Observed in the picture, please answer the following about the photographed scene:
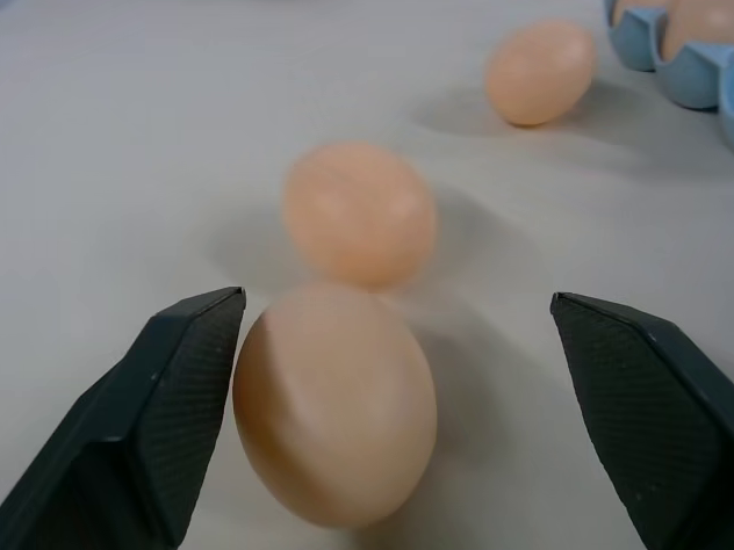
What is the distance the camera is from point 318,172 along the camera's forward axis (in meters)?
0.132

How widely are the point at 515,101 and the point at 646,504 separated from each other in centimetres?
16.8

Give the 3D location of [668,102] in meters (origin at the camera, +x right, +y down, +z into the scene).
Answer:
(0.139, -0.080, 0.209)

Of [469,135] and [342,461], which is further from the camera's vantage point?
[469,135]

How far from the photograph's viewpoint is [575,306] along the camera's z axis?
9.4cm

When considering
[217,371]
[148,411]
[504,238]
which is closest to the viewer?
[148,411]

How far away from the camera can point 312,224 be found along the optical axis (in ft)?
0.423

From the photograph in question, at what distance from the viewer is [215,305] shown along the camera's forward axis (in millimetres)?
88

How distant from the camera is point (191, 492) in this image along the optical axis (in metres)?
0.072

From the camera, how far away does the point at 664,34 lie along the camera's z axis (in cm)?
19.6

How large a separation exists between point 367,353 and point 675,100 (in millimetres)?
207

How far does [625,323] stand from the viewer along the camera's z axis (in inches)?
3.02

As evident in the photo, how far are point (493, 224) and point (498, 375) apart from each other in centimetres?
6.3

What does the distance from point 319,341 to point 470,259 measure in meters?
0.078

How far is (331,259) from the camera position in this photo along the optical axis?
131 millimetres

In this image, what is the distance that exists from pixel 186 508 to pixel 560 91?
19.5 cm

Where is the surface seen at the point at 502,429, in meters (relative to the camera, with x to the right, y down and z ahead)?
(0.031, 0.035, 0.103)

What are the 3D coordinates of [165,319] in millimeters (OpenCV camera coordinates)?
(-34, 8, 76)

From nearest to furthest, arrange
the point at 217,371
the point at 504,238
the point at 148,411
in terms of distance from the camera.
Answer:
the point at 148,411
the point at 217,371
the point at 504,238

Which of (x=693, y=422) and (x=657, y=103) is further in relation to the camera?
(x=657, y=103)

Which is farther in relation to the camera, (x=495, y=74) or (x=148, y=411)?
(x=495, y=74)

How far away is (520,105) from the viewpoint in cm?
19.4

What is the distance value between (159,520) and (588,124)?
0.212 meters
